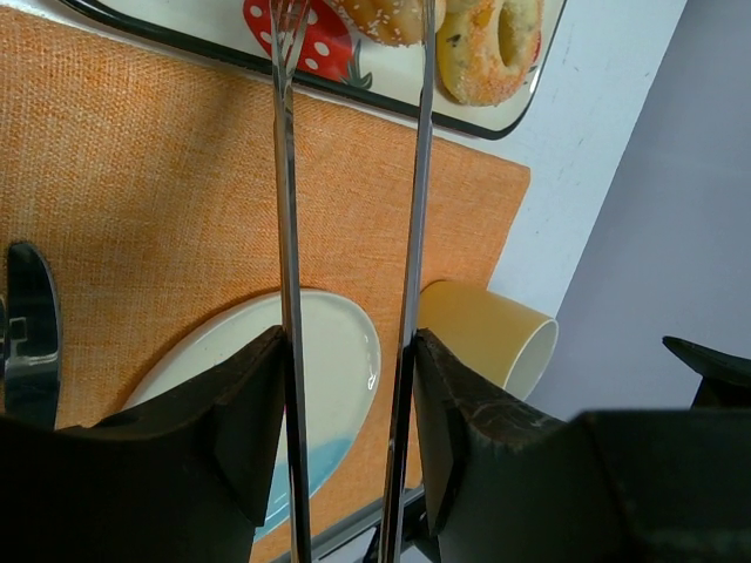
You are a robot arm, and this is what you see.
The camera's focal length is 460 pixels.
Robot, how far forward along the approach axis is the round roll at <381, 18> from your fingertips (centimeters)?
14.4 cm
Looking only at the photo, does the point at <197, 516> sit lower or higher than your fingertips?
lower
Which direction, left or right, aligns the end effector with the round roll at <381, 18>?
right
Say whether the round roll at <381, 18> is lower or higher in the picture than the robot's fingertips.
higher
